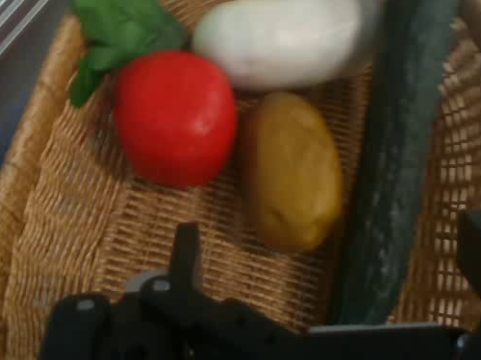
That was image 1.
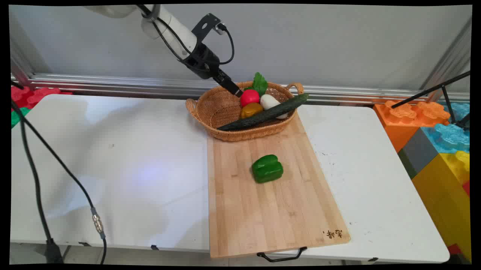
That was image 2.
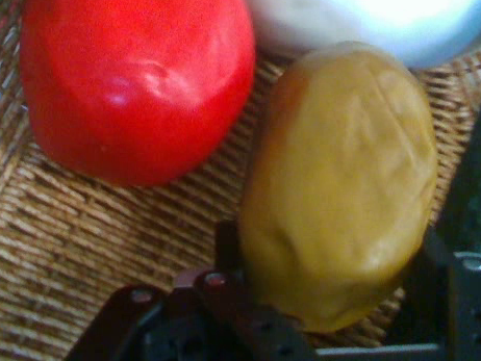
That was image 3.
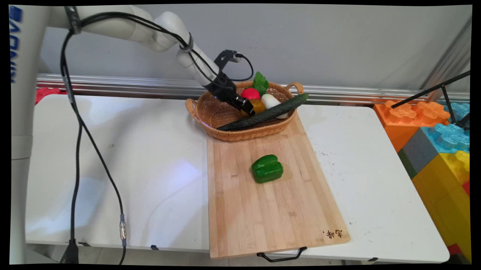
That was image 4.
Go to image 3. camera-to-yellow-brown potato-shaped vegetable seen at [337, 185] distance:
0.146 m.
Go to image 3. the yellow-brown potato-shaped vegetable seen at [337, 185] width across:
0.045 m.
